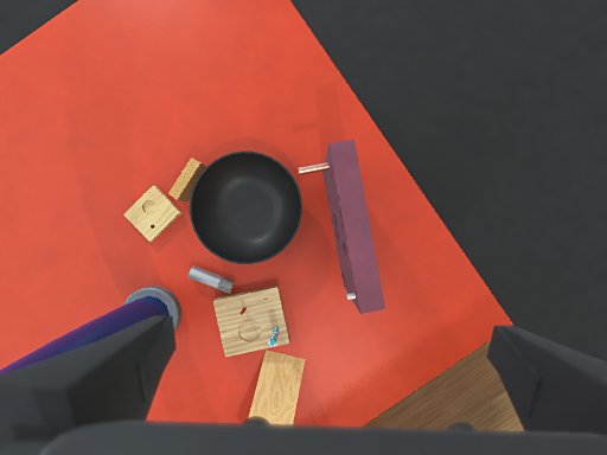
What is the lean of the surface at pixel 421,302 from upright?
90 degrees

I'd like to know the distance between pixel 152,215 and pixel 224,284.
16.0 centimeters

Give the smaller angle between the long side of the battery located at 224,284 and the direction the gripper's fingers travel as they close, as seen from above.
19 degrees

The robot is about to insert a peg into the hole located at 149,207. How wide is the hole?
2.2 centimeters

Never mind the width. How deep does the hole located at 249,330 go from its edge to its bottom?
0.4 centimeters

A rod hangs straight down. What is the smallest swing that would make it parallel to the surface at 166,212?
90 degrees

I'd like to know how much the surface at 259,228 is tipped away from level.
3 degrees

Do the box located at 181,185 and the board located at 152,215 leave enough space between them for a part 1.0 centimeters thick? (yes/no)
yes

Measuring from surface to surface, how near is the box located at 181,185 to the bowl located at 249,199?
0.7 centimeters

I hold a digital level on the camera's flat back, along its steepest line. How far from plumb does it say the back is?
89 degrees

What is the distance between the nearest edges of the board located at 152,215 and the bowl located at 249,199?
3.9 centimeters

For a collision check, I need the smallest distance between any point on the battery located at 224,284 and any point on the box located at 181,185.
10.2 centimeters

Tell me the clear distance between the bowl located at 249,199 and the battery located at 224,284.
4.2 centimeters

